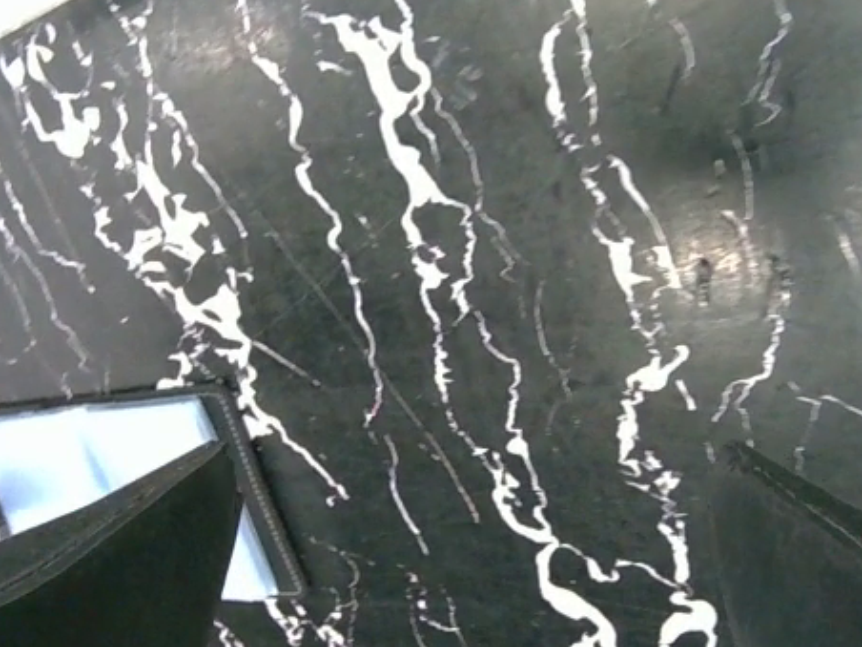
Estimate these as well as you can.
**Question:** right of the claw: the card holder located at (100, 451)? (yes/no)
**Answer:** No.

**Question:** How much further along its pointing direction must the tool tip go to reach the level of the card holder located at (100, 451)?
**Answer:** Around 11.5 centimeters.

